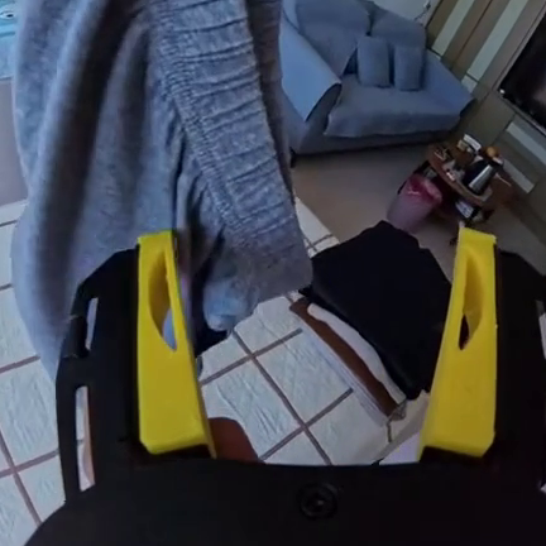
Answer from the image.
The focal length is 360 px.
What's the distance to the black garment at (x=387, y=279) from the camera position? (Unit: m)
That's 0.875 metres.
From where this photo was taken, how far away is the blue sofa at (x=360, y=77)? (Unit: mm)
It's about 2726 millimetres away.
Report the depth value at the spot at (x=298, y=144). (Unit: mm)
I'd estimate 2306 millimetres.
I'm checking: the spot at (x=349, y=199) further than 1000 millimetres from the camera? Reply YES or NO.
YES
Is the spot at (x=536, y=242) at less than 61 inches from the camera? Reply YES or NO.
NO
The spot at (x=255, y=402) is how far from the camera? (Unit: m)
Looks like 0.818 metres.
